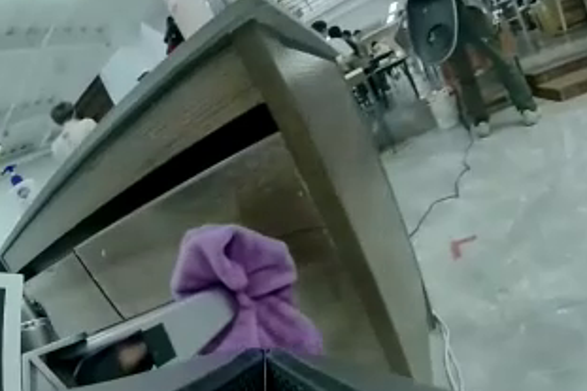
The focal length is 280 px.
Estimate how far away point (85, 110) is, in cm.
403.4
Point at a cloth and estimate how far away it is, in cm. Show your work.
Position in the image: (240, 278)
Opposite edges: (170, 289), (293, 289)
Span in the image = 293 - 170 = 123 px
Real span ≈ 8.6 cm
Distance = focal length * real span / span in the image = 280 * 8.6 / 123 = 19.6 cm
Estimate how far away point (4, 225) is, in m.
3.77
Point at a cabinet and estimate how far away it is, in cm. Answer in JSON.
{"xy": [291, 153], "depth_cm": 19.7}
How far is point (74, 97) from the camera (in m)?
4.15
